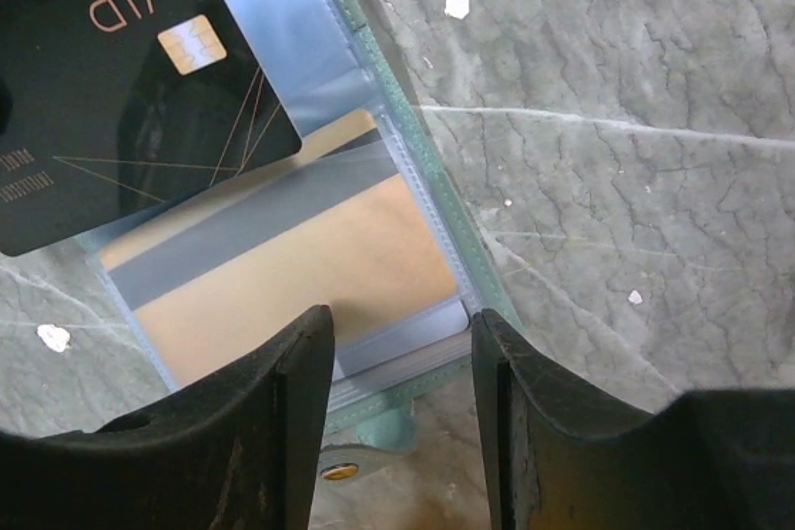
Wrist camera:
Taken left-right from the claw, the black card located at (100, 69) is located 2.5 in left.
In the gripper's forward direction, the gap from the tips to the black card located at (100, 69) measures 0.7 in.
